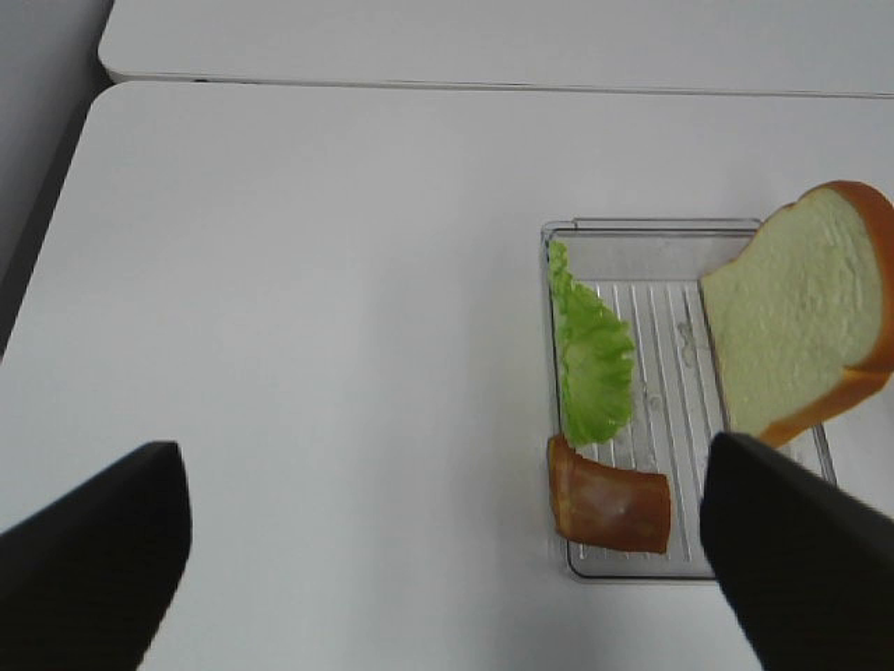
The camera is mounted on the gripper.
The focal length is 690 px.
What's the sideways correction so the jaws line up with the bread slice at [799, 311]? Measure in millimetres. It's 174 mm to the right.
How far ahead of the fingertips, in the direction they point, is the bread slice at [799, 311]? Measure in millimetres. Roughly 208 mm ahead of the tips.
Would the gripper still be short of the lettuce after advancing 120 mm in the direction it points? yes
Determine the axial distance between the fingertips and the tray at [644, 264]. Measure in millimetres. About 308 mm.
